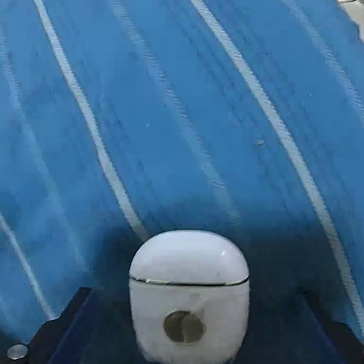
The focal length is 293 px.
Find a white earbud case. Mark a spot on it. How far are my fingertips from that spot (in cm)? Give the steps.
Where the fingertips would meet: at (195, 293), depth: about 12.9 cm
White earbud case: at (190, 300), depth: about 8.7 cm
Forward = object depth - fingertip depth = 8.7 - 12.9 = -4.2 cm
Right of the fingertips: about -0.2 cm
Down from the fingertips: about -1.0 cm
Straight-line distance = sqrt(forward^2 + right^2 + down^2) = sqrt((-4.2)^2 + (-0.2)^2 + (-1.0)^2) = 4.3 cm
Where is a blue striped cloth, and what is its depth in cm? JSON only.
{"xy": [150, 82], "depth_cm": 10.4}
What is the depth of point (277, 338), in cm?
10.5
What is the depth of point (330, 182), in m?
0.099
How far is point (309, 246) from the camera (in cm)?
10.1
